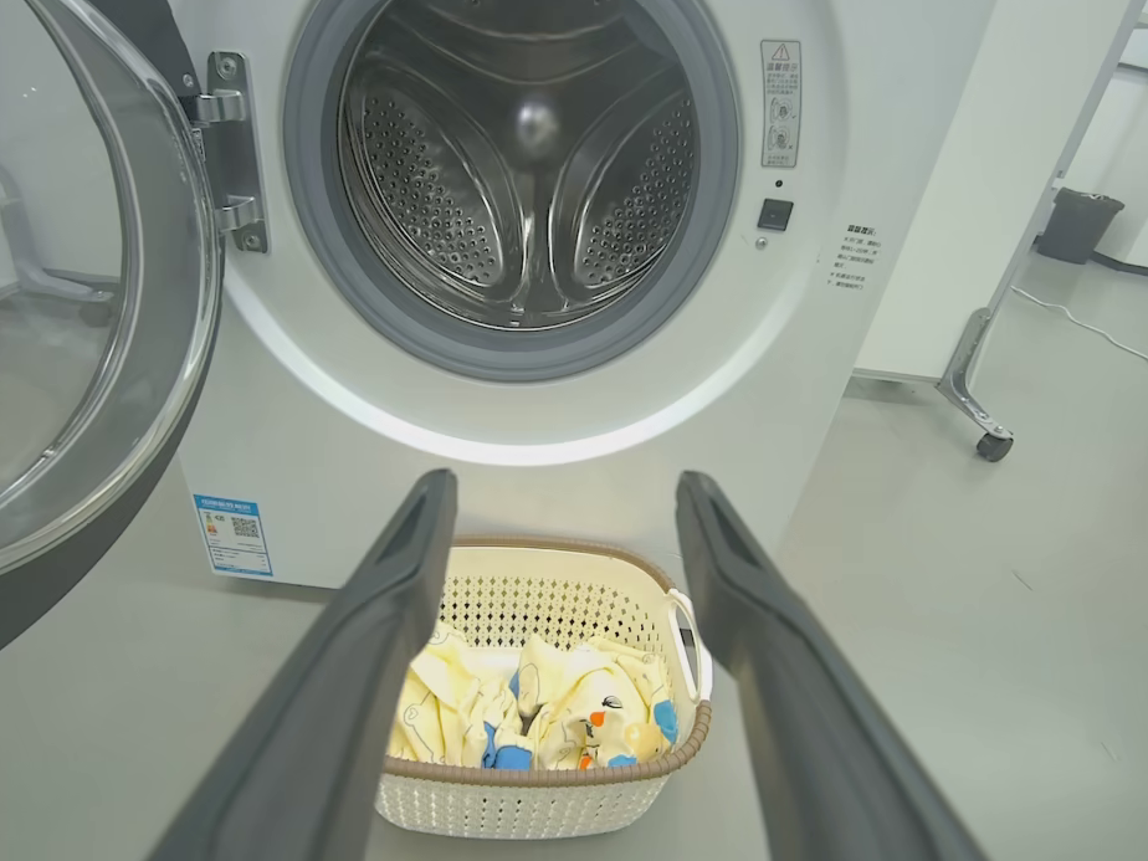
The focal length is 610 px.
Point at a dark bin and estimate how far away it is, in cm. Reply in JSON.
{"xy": [1080, 226], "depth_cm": 238.0}
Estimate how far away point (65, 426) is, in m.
0.326
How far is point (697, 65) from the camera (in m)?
0.398
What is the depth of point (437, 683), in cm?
52.0
